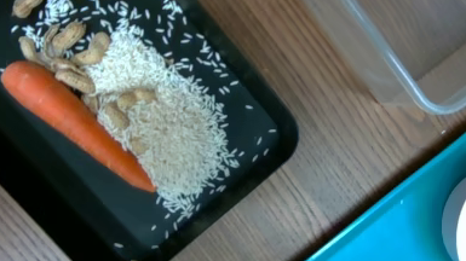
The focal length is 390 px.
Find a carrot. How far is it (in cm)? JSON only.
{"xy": [41, 94], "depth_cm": 27.9}
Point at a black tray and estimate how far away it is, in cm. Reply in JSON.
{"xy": [19, 157], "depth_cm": 30.1}
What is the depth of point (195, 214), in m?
0.318
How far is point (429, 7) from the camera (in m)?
0.332
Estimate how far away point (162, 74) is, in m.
0.307
